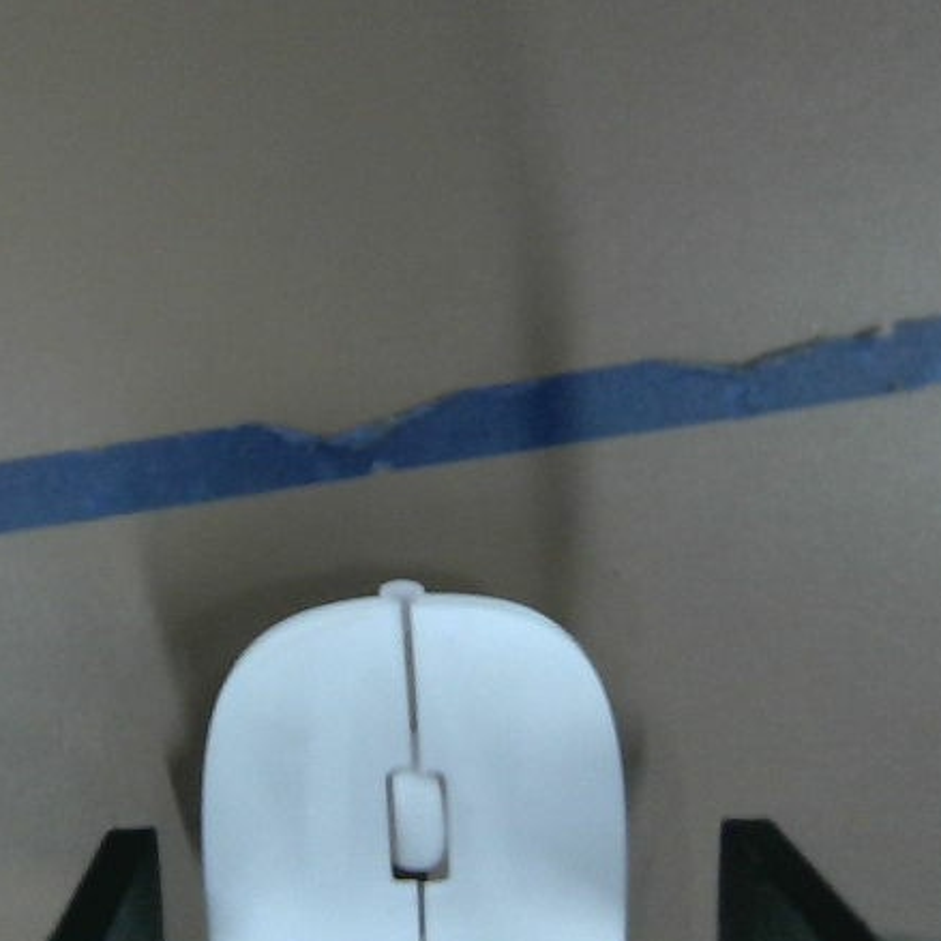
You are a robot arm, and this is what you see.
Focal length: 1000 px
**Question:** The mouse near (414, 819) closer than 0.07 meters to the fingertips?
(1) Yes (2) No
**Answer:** 1

